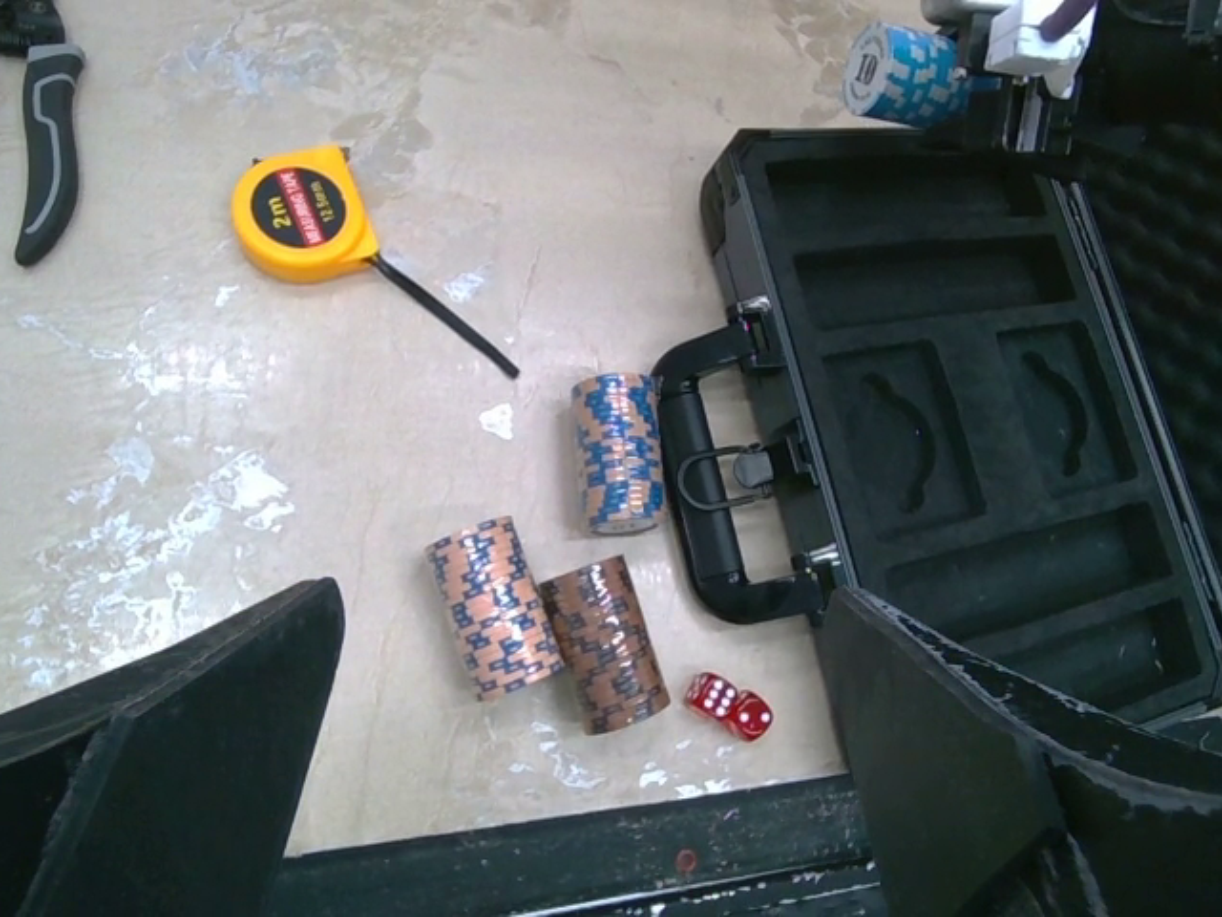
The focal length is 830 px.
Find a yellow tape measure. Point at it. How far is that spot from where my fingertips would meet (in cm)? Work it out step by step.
Where the fingertips would meet: pixel (582, 599), depth ≈ 14.8 cm
Yellow tape measure: pixel (300, 218), depth ≈ 36.6 cm
Forward = object depth − fingertip depth = 36.6 − 14.8 = 21.8 cm
Right of the fingertips ≈ -13.7 cm
Down from the fingertips ≈ -13.3 cm
Total distance = √(forward² + right² + down²) = √(21.8² + (-13.7)² + (-13.3)²) = 29.0 cm
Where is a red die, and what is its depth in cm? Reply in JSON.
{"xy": [751, 717], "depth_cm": 37.7}
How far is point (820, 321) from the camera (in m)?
0.419
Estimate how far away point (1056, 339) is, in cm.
45.1
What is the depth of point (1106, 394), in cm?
44.6
